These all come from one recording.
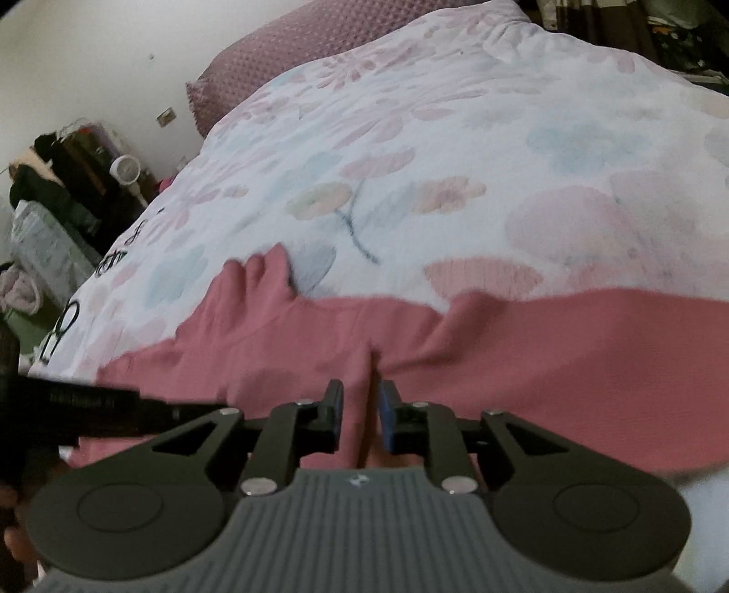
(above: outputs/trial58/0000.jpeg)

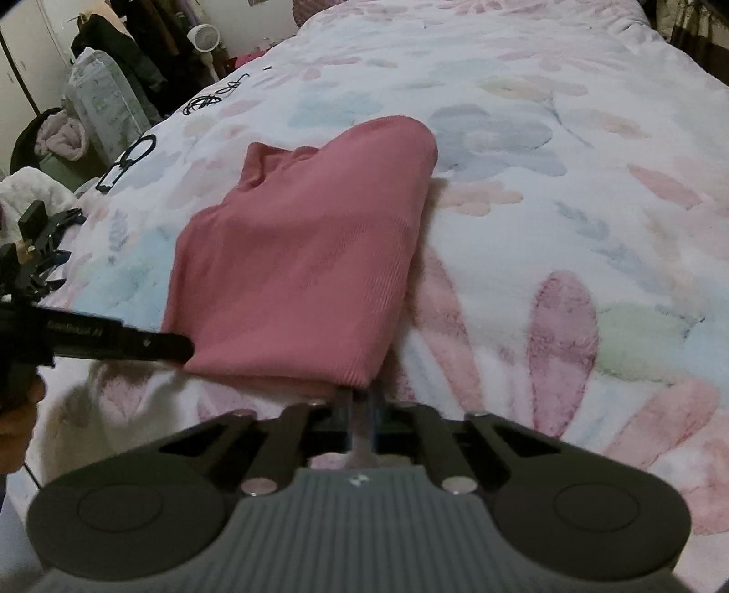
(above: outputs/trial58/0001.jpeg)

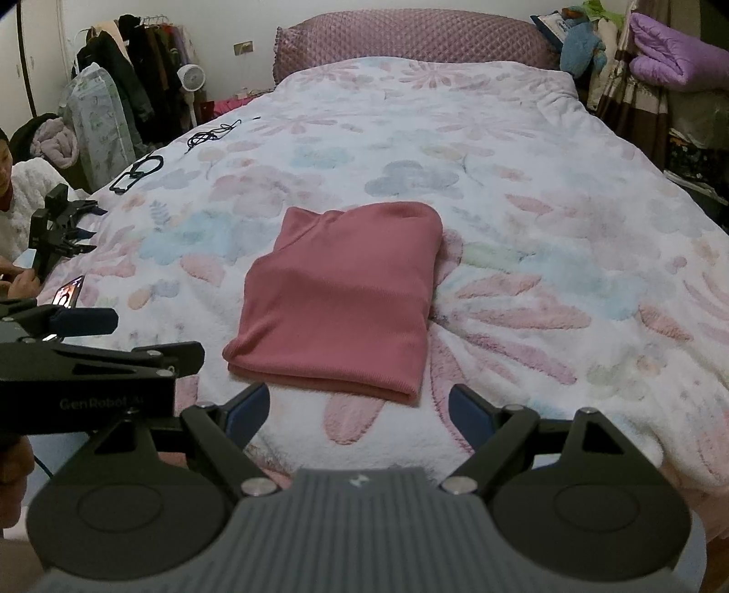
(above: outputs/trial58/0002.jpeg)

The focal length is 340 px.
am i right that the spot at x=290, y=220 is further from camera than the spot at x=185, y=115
no

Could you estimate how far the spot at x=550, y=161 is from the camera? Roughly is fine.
67 cm

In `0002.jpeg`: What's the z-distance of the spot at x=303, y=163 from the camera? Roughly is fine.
70 cm

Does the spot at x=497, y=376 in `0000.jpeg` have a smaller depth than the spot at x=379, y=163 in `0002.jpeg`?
yes

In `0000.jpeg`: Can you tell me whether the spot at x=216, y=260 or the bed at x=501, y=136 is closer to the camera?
the bed at x=501, y=136

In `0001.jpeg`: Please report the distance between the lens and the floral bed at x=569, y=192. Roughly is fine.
24 cm

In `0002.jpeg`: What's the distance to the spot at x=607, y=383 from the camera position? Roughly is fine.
26 cm

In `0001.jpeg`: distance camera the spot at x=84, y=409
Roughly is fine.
19 cm

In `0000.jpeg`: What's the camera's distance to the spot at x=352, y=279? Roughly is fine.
29 cm

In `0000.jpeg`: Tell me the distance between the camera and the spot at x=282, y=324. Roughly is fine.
28 cm

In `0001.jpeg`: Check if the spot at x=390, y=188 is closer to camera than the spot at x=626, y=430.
no

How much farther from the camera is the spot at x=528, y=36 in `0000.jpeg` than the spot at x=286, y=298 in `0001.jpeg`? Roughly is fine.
52 cm

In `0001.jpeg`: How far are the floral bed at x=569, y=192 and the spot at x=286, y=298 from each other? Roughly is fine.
24 cm

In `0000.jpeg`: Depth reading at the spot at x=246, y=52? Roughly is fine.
146 cm

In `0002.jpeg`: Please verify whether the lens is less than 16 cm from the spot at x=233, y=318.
no

